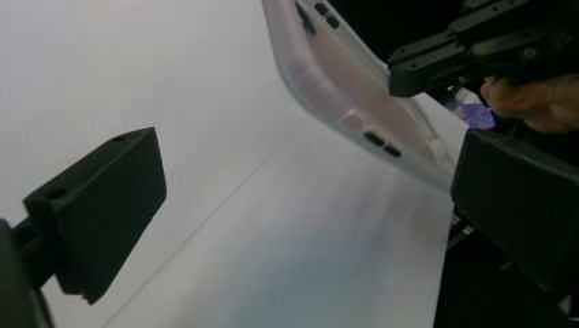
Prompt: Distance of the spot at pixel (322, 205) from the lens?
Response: About 10.8 in.

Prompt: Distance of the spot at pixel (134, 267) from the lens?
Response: About 7.3 in.

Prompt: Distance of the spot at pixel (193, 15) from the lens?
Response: About 13.9 in.

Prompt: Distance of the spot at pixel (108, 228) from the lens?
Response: About 2.6 in.

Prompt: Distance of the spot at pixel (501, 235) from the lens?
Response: About 2.9 in.

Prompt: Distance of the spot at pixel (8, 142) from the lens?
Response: About 7.7 in.

